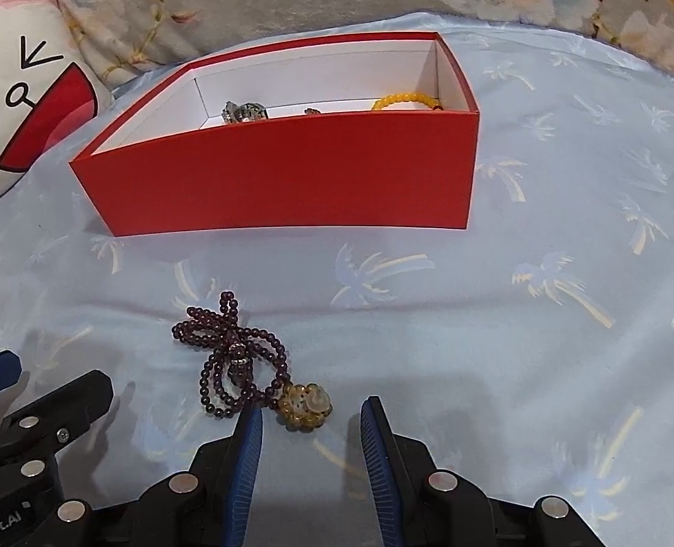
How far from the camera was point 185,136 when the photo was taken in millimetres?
168

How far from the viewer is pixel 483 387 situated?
13.1 centimetres

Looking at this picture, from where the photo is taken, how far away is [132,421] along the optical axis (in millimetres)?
136

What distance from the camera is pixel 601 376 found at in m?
0.125

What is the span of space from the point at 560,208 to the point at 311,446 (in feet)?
0.616

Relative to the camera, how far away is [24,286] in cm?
21.6

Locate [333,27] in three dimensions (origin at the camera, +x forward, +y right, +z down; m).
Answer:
(0.445, 0.002, -0.341)

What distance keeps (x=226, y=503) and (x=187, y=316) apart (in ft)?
0.389

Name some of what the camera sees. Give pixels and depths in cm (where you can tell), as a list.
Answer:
- red box (283, 182): 18.5 cm
- dark purple bead necklace (231, 359)
- yellowish pendant (304, 405): 13.0 cm
- sheet (583, 305): 15.0 cm

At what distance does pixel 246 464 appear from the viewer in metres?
0.087

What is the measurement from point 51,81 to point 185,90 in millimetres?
299

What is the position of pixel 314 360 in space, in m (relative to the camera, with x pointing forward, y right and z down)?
(0.148, -0.009, 0.034)

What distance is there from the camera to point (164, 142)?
17.1 cm

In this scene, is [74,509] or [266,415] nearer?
[74,509]

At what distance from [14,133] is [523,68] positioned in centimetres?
62.4

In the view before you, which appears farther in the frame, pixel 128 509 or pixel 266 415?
pixel 266 415

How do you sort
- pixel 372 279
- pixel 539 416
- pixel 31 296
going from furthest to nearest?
pixel 31 296
pixel 372 279
pixel 539 416

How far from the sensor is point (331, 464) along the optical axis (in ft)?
0.390
